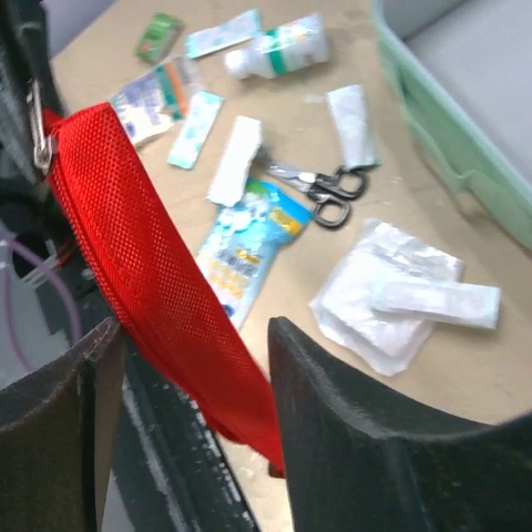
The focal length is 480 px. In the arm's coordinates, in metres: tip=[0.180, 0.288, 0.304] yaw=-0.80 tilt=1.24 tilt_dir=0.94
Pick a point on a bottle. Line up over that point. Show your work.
Bottle: at (292, 47)
Where the gripper would land: (196, 323)
Offset right in the image ≈ -0.021 m, ignoring height (the point only appears right of the landing spot because of the viewpoint)
Offset up in the image ≈ 0.316 m
Image right, in the arm's axes = (cos(yaw), sin(yaw)) = (cos(-0.80), sin(-0.80)) = (0.697, -0.717)
Image up, in the arm's axes = (-sin(yaw), cos(yaw)) = (0.717, 0.697)
Move = offset right × image right + offset up × image up = -0.021 × (0.697, -0.717) + 0.316 × (0.717, 0.697) = (0.212, 0.235) m
New position = tip + move = (0.180, 0.288) + (0.212, 0.235) = (0.392, 0.523) m
Length of the move = √(0.212² + 0.235²) = 0.316 m
Lined up already (within 0.02 m)? 0.316 ≥ 0.02, so no
